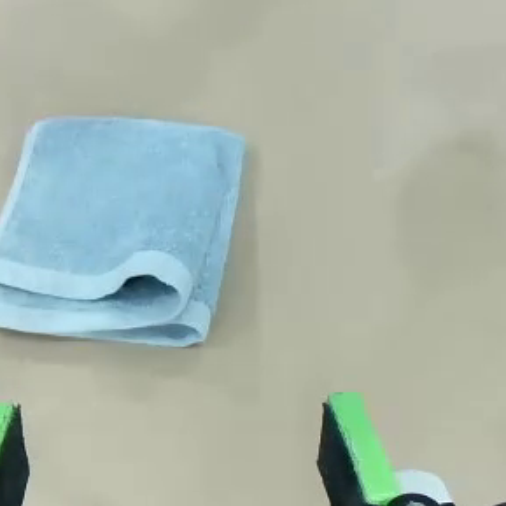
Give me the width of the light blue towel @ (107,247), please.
around 0.170 m
